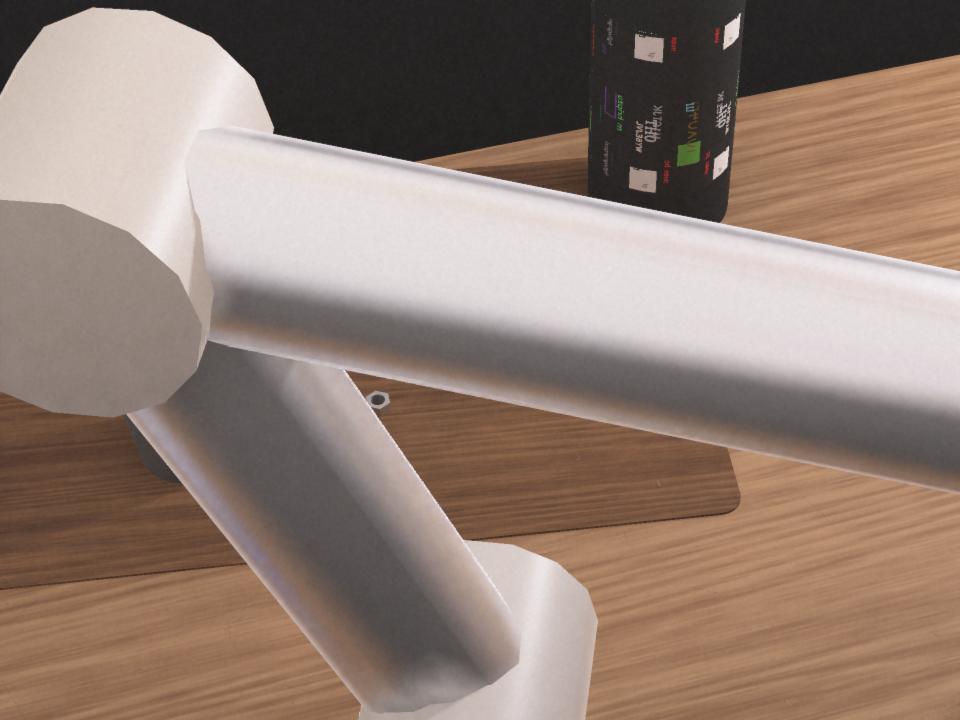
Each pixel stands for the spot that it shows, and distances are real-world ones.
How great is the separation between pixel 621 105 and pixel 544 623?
458 millimetres

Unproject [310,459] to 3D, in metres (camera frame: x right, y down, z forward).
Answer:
(-0.056, 0.033, 0.635)

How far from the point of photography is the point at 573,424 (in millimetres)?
1079

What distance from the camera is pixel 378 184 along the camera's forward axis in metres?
0.58

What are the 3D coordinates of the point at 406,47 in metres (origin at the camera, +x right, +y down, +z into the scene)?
(-0.058, -0.245, 1.522)

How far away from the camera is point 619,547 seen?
1.02 metres

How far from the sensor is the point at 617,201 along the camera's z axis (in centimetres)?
117.2

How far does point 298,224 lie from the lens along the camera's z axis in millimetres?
568

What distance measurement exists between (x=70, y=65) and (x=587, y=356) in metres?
0.18

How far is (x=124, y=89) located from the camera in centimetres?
57.7

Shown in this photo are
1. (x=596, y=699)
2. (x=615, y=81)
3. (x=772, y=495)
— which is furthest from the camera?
(x=615, y=81)

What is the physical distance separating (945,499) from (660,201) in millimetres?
253

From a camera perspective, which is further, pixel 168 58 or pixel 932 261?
pixel 932 261

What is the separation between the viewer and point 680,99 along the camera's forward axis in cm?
110.7

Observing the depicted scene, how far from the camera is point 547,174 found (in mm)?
1236

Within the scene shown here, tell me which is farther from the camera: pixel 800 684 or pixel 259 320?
pixel 800 684

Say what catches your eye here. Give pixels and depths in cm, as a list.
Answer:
- nut (379, 399): 109.2 cm

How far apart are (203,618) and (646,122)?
1.254 feet
